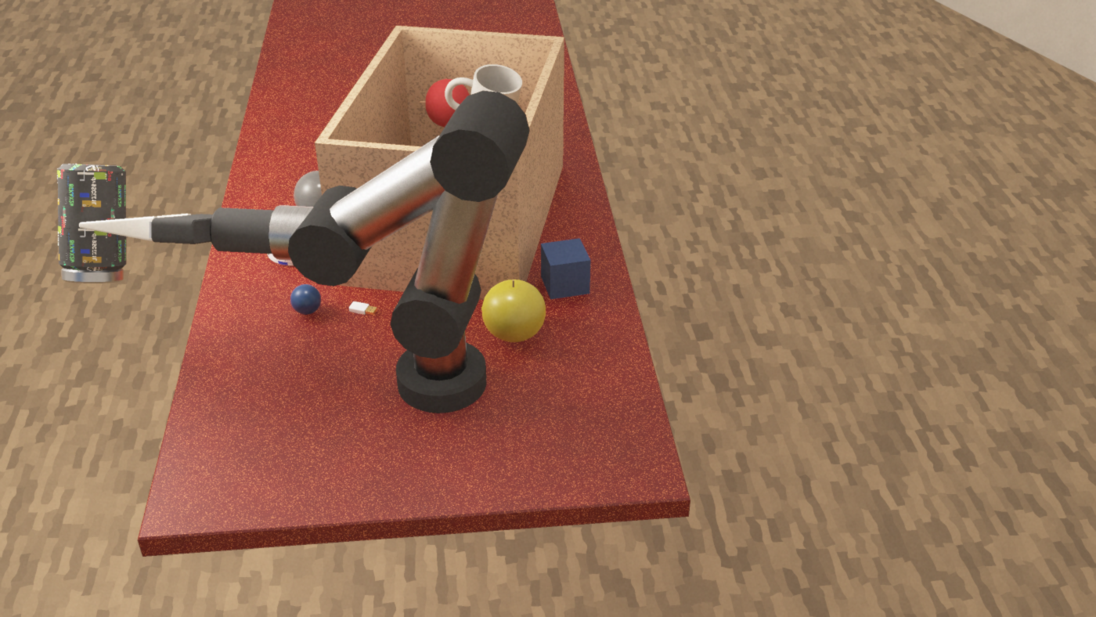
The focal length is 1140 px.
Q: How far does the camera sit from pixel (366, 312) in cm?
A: around 151 cm
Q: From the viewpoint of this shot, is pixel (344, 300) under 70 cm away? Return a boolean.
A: false
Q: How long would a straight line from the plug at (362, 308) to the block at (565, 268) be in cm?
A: around 27 cm
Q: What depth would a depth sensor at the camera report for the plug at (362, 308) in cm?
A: around 151 cm
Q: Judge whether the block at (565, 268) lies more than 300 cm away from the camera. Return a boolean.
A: false
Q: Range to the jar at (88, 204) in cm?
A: around 133 cm
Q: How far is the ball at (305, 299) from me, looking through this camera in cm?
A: around 149 cm
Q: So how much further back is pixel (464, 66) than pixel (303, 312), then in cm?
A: around 25 cm
